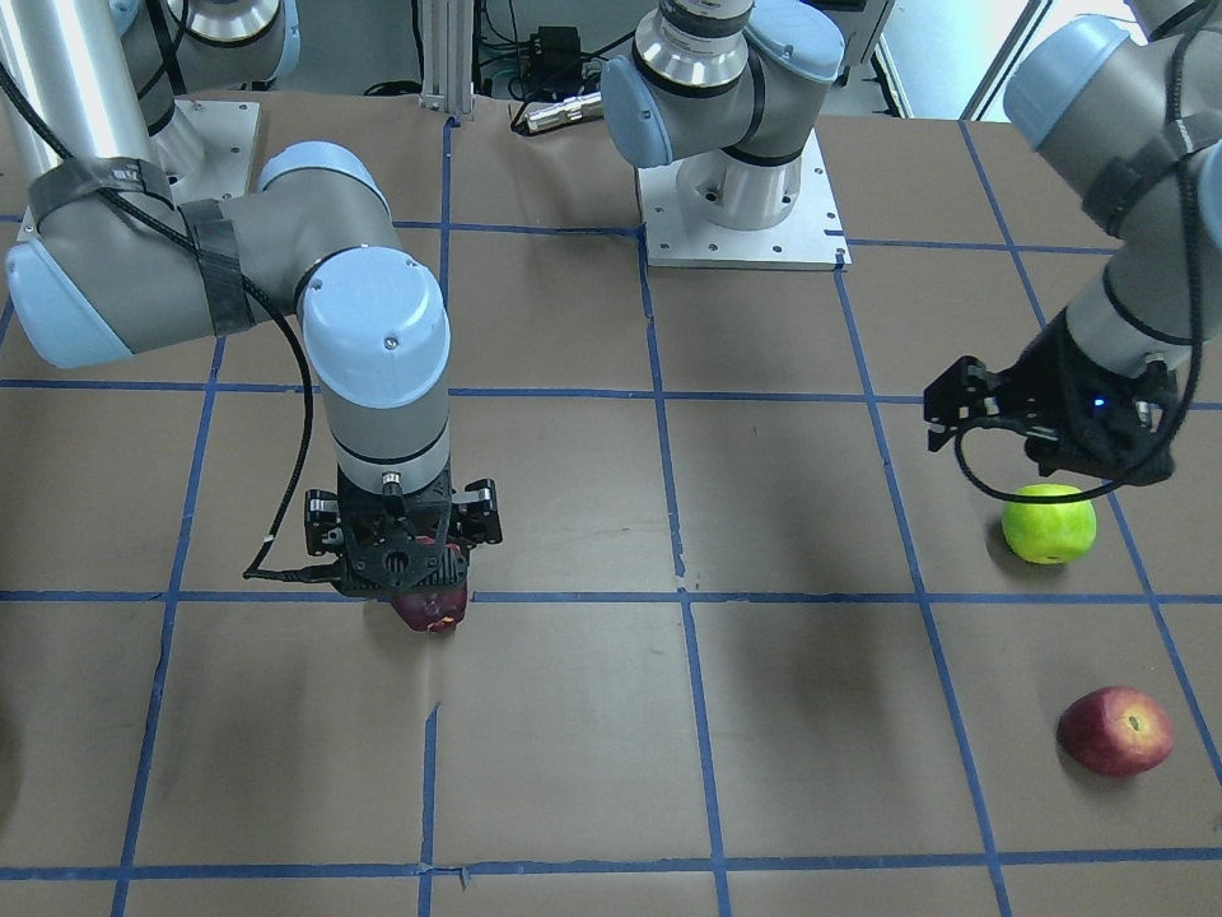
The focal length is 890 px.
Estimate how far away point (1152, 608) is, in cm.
87.9
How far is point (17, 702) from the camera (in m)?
0.78
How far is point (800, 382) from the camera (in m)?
1.00
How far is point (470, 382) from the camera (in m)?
0.98
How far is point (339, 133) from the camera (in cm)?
116.1
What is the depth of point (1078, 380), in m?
0.59
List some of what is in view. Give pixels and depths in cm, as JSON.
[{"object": "red yellow apple", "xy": [1118, 731], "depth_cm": 75.8}, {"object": "aluminium frame post", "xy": [448, 27], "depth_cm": 108.9}]
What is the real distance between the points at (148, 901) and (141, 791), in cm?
8.6
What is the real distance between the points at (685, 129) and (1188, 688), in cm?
72.9
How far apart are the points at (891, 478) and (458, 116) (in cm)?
71.6
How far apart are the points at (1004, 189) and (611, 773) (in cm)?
93.8
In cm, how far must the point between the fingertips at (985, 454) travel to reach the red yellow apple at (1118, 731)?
26.8
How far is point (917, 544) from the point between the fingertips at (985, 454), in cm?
18.8
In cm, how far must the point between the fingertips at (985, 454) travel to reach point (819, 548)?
20.4
